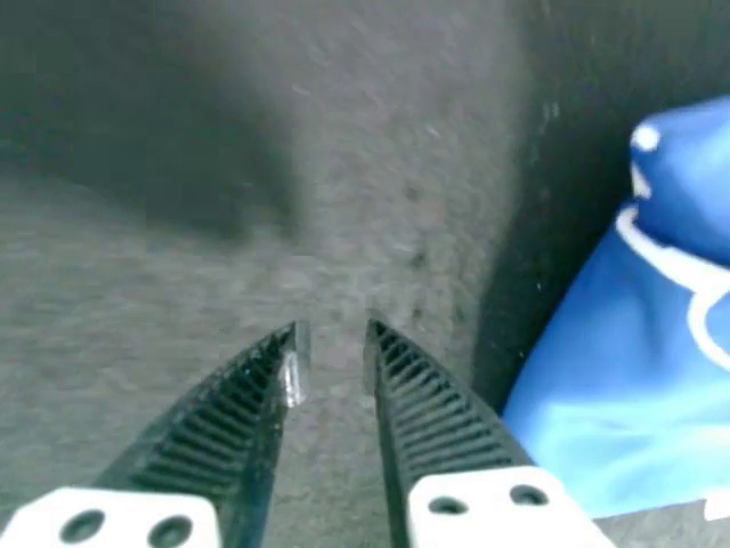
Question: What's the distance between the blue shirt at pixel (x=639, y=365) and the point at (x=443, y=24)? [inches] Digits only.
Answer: 4.3

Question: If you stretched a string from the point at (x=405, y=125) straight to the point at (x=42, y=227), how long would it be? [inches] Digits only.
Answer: 4.2

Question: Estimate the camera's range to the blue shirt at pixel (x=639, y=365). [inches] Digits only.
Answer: 5.6

